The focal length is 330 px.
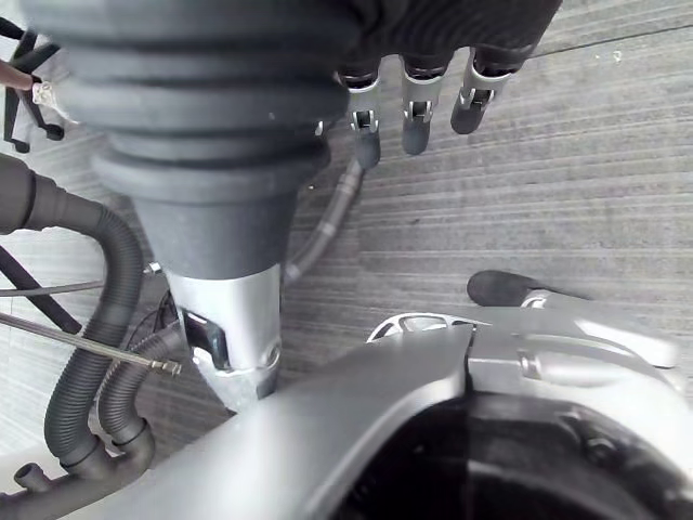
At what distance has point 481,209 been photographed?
64.9 centimetres

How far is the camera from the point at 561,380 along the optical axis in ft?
0.215

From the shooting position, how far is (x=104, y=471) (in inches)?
25.17

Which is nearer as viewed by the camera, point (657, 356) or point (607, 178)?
point (657, 356)

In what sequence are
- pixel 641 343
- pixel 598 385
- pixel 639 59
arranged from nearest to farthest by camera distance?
pixel 598 385, pixel 641 343, pixel 639 59

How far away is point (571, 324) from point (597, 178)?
530 millimetres

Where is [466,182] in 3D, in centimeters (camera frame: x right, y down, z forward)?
(26.2, -18.4, 67.2)

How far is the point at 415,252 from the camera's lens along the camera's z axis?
0.698 m

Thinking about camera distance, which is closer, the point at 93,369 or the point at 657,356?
the point at 657,356

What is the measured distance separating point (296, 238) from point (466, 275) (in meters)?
0.422

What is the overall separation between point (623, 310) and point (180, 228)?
0.685 metres

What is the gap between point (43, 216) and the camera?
1.861 feet

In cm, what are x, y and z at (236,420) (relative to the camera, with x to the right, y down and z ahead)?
(-2.0, 2.9, 6.4)

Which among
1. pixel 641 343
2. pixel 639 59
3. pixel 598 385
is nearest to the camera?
pixel 598 385

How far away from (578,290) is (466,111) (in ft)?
1.831

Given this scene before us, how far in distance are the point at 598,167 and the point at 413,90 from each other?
628 millimetres

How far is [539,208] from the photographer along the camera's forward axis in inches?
23.70

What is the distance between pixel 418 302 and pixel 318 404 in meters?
0.640

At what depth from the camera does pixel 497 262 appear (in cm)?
62.0

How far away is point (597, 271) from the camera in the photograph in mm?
549

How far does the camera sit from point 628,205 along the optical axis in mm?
544

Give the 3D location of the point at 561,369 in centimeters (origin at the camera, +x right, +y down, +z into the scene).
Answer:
(4.5, 2.0, 6.6)

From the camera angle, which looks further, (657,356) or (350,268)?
(350,268)
